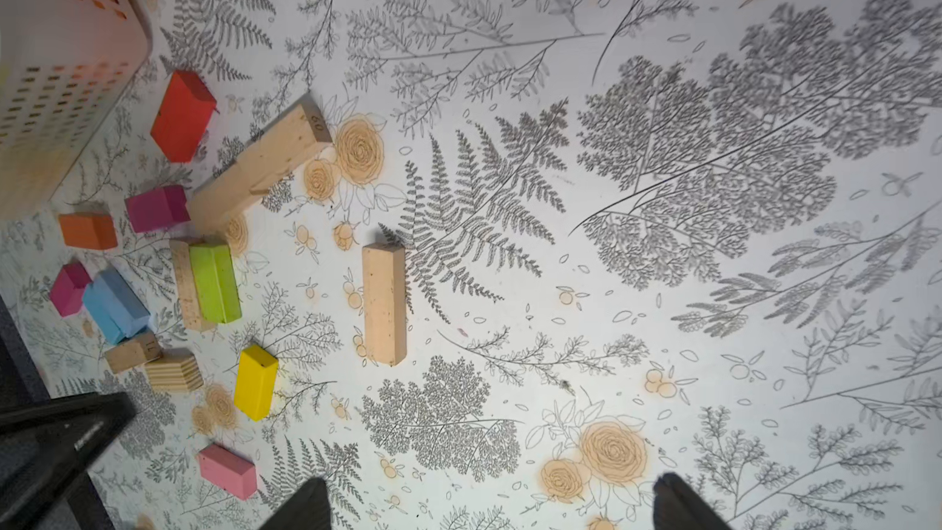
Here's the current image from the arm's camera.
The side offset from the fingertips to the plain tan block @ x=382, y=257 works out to 7 centimeters to the left.
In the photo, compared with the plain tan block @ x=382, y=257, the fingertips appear lower.
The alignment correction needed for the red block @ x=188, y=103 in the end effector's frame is 22 centimeters to the left and 5 centimeters up.
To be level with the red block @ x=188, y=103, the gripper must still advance 25 centimeters.
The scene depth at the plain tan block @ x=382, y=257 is 26 centimeters.
